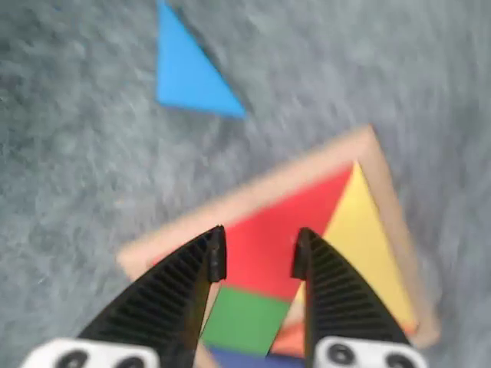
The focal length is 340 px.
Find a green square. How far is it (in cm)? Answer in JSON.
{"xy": [242, 317], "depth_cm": 17.4}
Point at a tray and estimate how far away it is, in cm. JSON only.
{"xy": [253, 194], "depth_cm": 15.4}
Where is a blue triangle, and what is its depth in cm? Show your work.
Location: (188, 77)
Opposite edges: (156, 91), (206, 54)
Size in pixels = sqrt((206 - 156)^2 + (91 - 54)^2) = 62 px
Actual size: about 2.4 cm
Depth = focal length * actual size / size in pixels = 340 * 2.4 / 62 = 13.2 cm
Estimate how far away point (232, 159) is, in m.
0.152
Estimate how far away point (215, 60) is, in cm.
13.7
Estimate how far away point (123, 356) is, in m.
0.070
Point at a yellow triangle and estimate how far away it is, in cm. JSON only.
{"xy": [360, 231], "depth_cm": 16.3}
